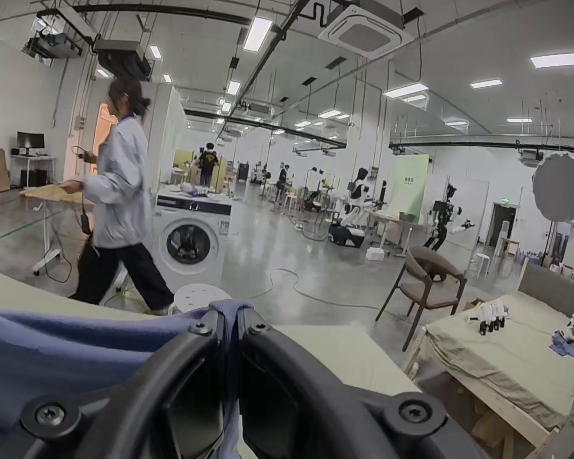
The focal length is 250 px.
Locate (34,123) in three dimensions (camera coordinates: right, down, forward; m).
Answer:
(-5.802, -2.386, 3.372)

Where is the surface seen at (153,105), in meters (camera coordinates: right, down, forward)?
(-3.421, -3.275, 5.380)

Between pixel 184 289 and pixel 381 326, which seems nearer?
pixel 184 289

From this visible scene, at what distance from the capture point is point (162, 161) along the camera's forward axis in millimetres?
6035

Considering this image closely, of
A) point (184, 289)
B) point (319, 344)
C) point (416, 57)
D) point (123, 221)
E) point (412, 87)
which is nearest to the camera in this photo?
point (319, 344)

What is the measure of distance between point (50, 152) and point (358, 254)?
7435 mm

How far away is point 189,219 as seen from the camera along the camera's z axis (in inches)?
70.55

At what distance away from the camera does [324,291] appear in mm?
2745

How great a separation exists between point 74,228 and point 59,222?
0.35 m

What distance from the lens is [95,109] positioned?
15.624 feet

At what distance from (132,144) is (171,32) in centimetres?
780.9

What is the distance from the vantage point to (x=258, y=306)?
2154 mm

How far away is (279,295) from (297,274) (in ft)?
2.18

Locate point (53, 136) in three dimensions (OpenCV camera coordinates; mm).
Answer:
(-5627, -2199, 3972)

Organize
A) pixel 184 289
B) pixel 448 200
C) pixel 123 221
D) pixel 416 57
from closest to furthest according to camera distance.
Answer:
pixel 123 221
pixel 184 289
pixel 448 200
pixel 416 57

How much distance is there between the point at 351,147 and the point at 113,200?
704.5 cm

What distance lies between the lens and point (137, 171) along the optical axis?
1038mm

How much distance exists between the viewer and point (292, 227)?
5734 mm

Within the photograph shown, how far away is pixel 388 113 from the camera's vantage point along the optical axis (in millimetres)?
6849

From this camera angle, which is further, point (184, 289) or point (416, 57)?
point (416, 57)

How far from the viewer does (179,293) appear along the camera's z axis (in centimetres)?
121.4

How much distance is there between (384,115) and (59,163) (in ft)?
30.07

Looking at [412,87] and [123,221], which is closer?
[123,221]
